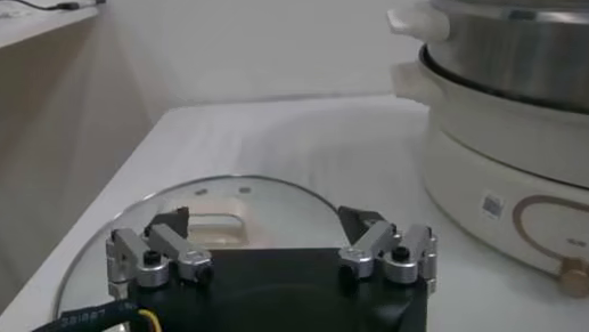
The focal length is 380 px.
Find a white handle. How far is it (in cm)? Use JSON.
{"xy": [419, 22], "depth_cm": 31.6}
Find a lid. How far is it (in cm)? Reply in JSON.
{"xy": [293, 218], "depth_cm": 39.8}
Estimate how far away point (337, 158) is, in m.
0.50
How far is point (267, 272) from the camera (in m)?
0.16
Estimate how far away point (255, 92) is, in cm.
71.7
